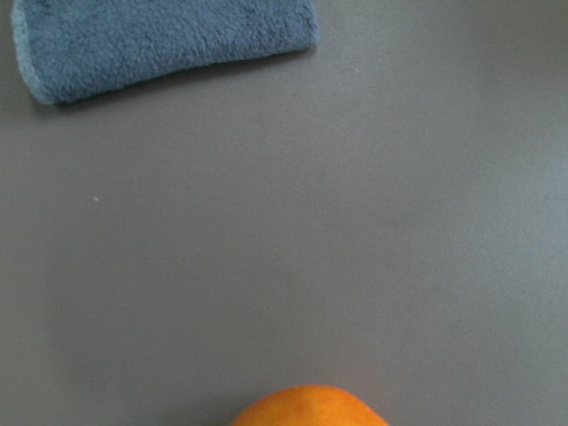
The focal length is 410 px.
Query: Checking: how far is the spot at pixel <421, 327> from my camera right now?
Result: approximately 16.7 centimeters
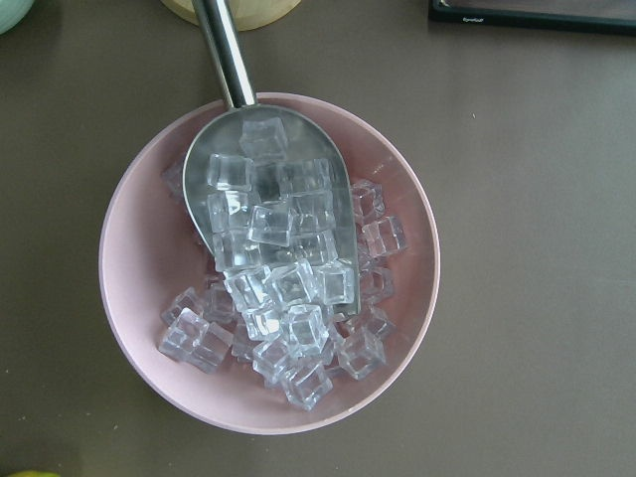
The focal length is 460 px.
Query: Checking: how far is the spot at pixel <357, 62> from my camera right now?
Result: approximately 36.8 centimeters
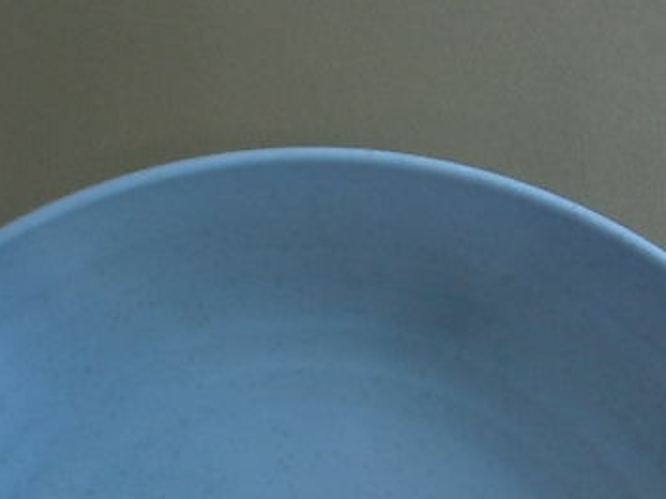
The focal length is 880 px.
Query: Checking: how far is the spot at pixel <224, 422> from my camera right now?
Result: approximately 18.0 centimeters
